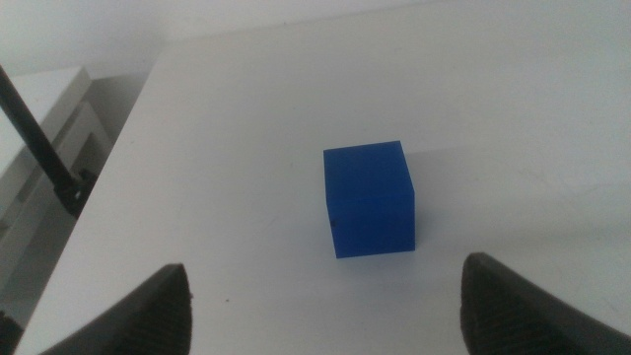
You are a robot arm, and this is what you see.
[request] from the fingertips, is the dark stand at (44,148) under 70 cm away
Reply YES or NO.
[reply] YES
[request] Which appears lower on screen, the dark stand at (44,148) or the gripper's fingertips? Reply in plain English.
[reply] The gripper's fingertips are lower in the frame.
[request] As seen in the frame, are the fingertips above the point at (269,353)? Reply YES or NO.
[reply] YES.
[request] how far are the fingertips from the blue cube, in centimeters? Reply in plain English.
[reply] About 11.8 cm.
